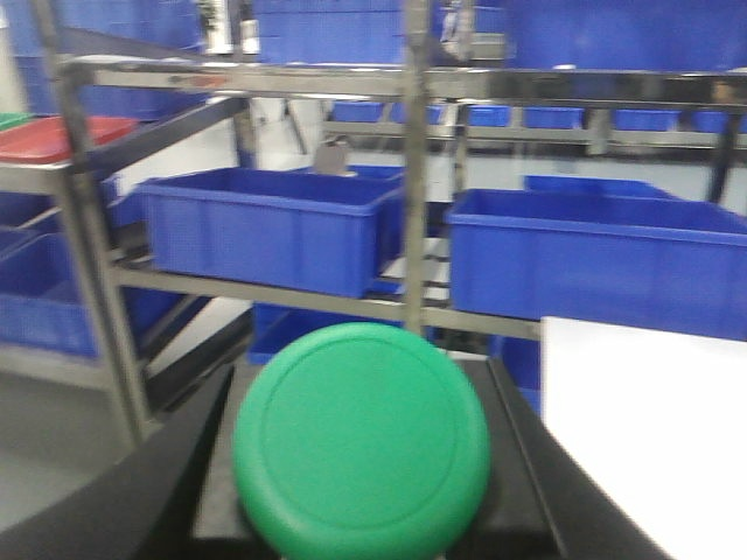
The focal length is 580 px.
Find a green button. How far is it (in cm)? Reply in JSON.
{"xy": [363, 438], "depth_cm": 8.0}
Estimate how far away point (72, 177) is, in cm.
112.0
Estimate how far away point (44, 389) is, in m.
1.897
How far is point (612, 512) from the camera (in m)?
0.074
